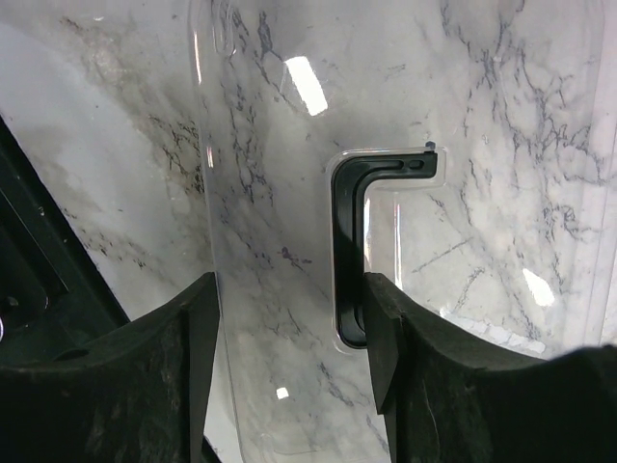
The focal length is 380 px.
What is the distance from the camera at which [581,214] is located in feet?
0.586

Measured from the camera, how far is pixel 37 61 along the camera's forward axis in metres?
0.134

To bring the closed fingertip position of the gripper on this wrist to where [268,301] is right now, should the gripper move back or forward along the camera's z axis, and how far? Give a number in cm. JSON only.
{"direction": "forward", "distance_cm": 2.0}

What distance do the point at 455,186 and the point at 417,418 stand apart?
114 mm

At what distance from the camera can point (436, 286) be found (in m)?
0.178

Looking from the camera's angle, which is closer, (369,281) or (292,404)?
(369,281)

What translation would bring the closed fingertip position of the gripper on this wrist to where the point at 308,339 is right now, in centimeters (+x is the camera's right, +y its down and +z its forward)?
(0.6, 3.1, 2.7)

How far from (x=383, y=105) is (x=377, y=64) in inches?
0.63

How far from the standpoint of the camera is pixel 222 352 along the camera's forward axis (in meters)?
0.173

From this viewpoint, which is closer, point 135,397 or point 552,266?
point 135,397

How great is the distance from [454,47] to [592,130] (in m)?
0.076

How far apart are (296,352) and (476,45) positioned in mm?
153

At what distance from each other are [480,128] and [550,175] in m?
0.042

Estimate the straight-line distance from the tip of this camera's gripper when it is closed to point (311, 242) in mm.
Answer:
22

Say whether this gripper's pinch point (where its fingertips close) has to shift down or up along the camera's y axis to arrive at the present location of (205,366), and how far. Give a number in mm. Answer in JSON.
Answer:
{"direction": "down", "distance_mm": 24}

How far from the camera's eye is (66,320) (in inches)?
6.26

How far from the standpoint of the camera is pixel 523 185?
0.561ft

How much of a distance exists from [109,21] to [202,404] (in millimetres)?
135

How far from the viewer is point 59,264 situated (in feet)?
0.503

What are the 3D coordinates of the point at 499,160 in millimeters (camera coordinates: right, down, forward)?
(84, -32, 166)

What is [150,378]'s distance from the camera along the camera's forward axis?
3.01 inches

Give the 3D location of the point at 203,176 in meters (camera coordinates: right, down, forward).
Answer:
(-0.043, -0.023, 0.152)

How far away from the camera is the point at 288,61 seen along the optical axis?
0.145 m

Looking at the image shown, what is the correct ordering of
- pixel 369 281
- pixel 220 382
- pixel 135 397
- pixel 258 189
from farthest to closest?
pixel 220 382
pixel 258 189
pixel 369 281
pixel 135 397

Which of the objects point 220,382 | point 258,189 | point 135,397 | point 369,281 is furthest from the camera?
point 220,382

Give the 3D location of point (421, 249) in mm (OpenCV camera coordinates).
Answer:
(51, 7, 172)
